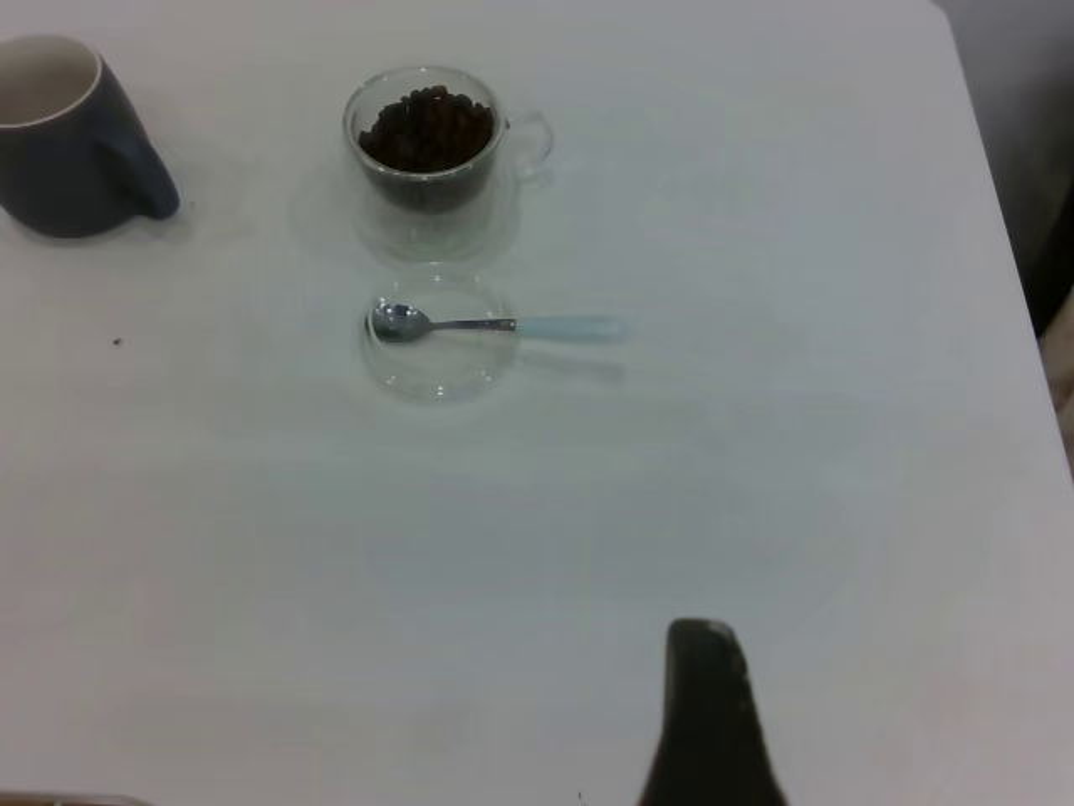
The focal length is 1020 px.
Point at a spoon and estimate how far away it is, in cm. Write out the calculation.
Location: (396, 323)
Edges: (368, 321), (618, 321)
Apparent size = 618 - 368 = 250 px
True size ~ 14.1 cm
Distance = focal length * true size / apparent size = 1020 * 14.1 / 250 = 57.5 cm
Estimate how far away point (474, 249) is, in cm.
60.9
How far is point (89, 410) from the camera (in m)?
0.55
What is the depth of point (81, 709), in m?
0.47
